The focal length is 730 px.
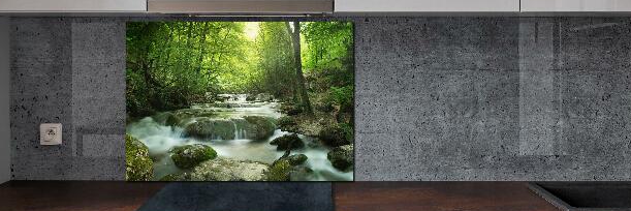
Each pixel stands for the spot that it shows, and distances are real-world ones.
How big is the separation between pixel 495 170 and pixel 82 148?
1.44 meters

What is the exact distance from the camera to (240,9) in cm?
213

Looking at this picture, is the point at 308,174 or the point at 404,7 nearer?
the point at 404,7

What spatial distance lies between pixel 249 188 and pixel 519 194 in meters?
0.86

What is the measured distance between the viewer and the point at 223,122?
8.33 feet

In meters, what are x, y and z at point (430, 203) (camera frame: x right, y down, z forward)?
(0.33, 0.28, 2.08)

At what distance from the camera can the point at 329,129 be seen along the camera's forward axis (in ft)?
8.30

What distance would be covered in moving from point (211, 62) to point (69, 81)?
0.49 m

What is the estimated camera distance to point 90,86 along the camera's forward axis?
254 centimetres

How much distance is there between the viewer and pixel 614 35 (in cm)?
248

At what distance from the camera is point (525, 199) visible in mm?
2130

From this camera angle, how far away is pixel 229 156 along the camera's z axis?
254 cm

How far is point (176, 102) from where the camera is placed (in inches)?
100.0

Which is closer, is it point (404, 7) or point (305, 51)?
point (404, 7)

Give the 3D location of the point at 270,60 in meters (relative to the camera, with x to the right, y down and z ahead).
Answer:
(-0.16, -0.15, 2.51)

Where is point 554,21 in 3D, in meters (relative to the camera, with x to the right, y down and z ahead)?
(0.82, -0.29, 2.49)

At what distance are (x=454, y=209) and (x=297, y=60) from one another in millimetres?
820

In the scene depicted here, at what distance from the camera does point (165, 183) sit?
251 centimetres

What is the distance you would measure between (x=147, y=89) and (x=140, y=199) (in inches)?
19.0

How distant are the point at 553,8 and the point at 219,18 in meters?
1.08

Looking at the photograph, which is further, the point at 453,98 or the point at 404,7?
the point at 453,98
